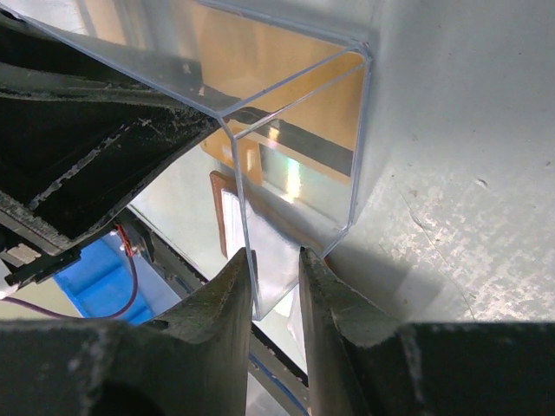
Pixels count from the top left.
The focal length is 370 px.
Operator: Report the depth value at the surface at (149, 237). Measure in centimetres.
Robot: About 47 centimetres.
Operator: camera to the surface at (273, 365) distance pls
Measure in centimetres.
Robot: About 39 centimetres.
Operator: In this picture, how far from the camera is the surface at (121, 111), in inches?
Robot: About 5 inches.
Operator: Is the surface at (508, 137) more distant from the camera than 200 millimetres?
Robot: Nope.
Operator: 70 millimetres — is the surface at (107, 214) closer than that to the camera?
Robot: Nope.
